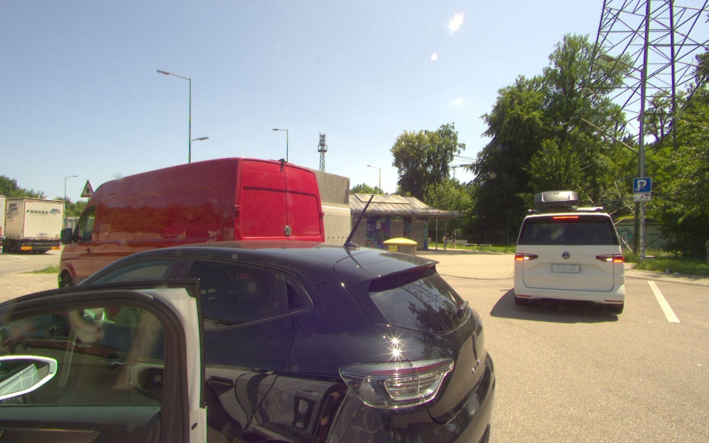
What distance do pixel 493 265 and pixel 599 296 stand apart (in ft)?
36.8

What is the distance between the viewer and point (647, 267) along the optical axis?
15.2 metres

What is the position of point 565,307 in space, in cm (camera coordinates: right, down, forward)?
(440, 169, 773)

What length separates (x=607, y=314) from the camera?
6.83 metres

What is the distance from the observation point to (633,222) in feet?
118

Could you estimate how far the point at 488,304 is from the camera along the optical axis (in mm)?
8145

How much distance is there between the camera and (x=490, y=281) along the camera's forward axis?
12.2 m

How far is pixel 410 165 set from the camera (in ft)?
208

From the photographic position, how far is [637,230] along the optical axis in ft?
100

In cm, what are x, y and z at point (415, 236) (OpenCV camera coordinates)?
(520, 118, 3034)

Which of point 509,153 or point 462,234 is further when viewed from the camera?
point 462,234

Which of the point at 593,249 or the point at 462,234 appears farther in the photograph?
the point at 462,234

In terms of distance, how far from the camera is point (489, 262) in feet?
63.4

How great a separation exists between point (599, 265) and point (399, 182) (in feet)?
193

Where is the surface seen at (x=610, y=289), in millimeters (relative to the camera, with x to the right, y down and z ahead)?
(4531, 1147, 6594)

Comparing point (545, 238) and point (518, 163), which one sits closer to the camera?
point (545, 238)

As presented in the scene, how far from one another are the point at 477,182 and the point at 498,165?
18.1 feet

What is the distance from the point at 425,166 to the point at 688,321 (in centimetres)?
5871

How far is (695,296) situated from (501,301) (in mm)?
5080

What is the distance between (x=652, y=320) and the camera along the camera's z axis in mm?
6573

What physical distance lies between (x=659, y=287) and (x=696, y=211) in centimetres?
676

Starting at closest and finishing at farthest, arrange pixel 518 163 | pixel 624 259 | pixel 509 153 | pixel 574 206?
1. pixel 624 259
2. pixel 574 206
3. pixel 518 163
4. pixel 509 153

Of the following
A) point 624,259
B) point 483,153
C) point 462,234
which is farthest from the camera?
point 462,234
